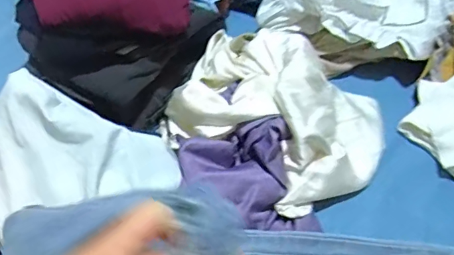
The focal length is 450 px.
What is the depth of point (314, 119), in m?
0.592
